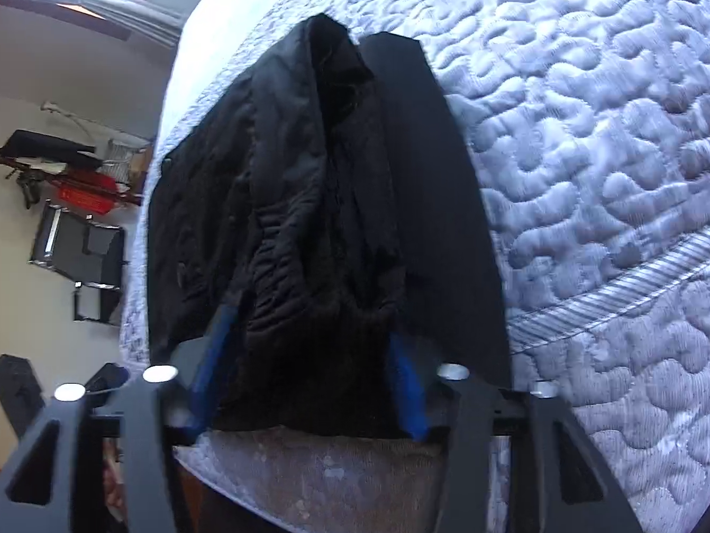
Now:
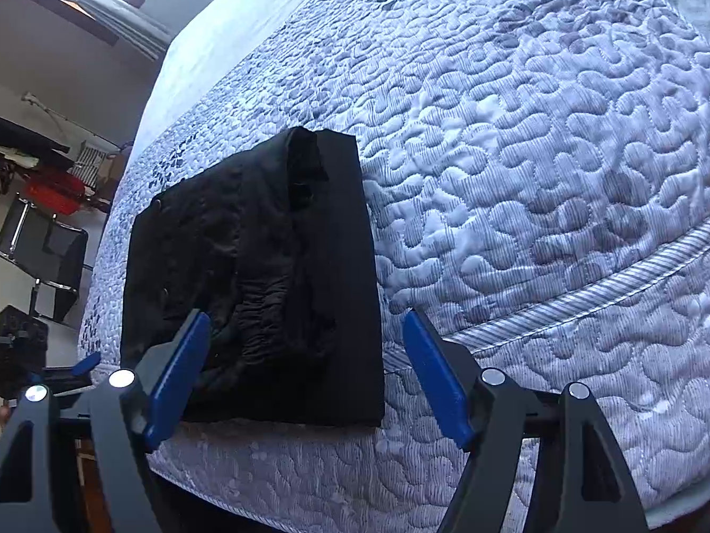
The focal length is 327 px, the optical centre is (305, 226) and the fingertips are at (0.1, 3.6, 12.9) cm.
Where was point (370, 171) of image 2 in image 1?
[450, 84]
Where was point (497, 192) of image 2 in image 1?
[624, 88]
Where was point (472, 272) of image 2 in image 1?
[617, 197]
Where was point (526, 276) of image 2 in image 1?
[680, 195]
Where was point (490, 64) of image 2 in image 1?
out of view
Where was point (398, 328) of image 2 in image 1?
[525, 289]
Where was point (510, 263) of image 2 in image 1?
[660, 180]
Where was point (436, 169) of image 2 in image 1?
[540, 67]
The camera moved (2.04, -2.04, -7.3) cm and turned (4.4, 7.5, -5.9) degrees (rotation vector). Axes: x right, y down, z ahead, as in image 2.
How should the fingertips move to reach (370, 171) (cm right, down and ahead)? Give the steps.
In image 1: (450, 84)
Lens distortion: too large to triangulate
Depth by eye: about 26.3 cm
Right of the camera = (x - centre x) * depth / focal length = (370 - 305) * 26.3 / 327 = 5.2 cm
Down from the camera = (y - centre y) * depth / focal length = (171 - 226) * 26.3 / 327 = -4.4 cm
Offset = (right, down, depth) - fingertips = (5.2, -4.4, 26.3) - (0.1, 3.6, 12.9) = (5.1, -8.0, 13.4) cm
Would closing now pinch that exact spot? no
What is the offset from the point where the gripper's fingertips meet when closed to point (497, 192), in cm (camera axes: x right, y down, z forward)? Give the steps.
In image 1: (624, 88)
Lens distortion: too large to triangulate
Depth by eye: about 18.1 cm
Right of the camera: about 12.1 cm
Down from the camera: about -2.2 cm
Offset = (right, down, depth) - fingertips = (12.1, -2.2, 18.1) - (0.1, 3.6, 12.9) = (12.0, -5.8, 5.2) cm
Would closing now pinch that exact spot? no
